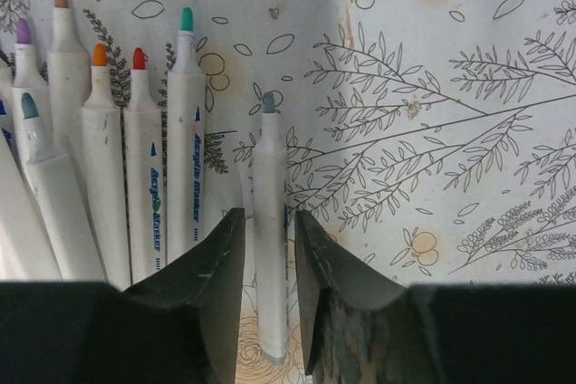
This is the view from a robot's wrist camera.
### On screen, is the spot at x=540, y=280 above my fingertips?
No.

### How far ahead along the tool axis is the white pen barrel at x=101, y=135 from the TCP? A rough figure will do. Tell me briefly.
Roughly 1 cm ahead of the tips.

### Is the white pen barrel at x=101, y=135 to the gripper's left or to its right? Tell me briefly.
Left.

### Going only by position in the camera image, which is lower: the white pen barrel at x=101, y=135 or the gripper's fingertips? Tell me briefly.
The gripper's fingertips are lower in the camera image.

